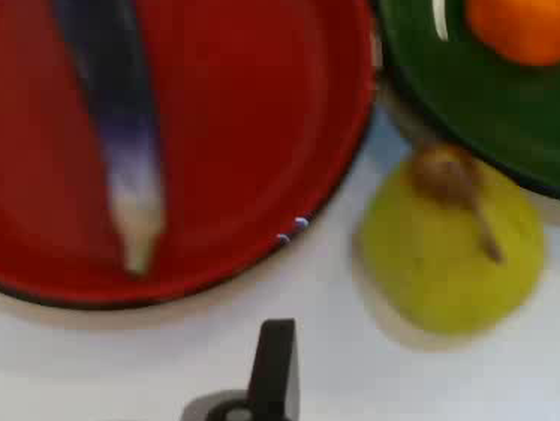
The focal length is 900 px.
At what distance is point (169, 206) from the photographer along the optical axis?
0.44m

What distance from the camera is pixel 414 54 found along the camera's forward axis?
0.42m

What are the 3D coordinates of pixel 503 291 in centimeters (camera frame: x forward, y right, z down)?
(36.0, 9.0, 3.3)

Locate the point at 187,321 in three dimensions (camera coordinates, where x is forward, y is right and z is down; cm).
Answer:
(42.0, -4.2, 5.1)

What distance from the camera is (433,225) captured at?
0.34 meters

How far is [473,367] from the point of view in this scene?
0.40 metres

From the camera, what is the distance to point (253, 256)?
0.39 meters

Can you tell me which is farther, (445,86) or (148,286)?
(445,86)

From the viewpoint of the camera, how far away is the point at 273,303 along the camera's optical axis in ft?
1.37

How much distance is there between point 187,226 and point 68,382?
88 mm

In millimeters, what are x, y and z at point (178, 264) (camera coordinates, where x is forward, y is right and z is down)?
(417, -46, 25)

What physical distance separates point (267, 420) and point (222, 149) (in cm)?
32.2

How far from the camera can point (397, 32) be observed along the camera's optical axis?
420 mm

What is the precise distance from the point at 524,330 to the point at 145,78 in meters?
0.21

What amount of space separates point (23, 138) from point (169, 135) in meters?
0.07

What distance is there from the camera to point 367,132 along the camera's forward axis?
0.40 meters

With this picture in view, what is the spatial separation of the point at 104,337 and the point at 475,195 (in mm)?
186

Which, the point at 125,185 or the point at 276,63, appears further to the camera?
the point at 276,63

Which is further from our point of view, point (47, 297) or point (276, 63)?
point (276, 63)

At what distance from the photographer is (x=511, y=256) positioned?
0.35m

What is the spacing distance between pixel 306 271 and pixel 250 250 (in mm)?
40
